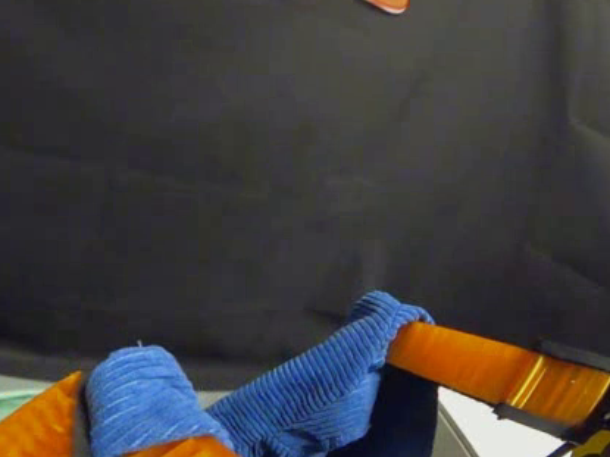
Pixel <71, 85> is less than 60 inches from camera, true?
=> Yes
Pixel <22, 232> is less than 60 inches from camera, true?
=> Yes
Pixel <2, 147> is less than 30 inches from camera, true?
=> Yes
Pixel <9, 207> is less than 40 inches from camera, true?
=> Yes
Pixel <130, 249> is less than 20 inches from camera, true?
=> No
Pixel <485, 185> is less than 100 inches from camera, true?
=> Yes
